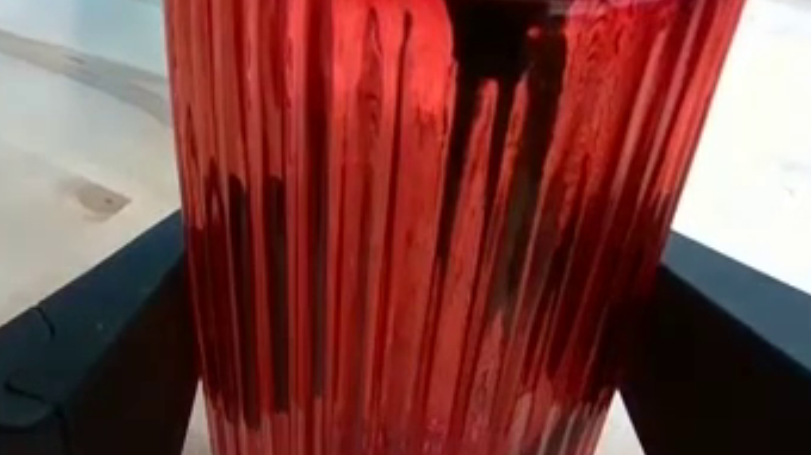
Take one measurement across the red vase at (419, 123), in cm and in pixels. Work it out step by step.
Physical size ≈ 4.8 cm
Edges: (172, 123), (702, 123)
Apparent size = 702 - 172 = 530 px
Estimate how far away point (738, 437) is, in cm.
7.3
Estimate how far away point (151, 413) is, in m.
0.080
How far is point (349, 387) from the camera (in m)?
0.073
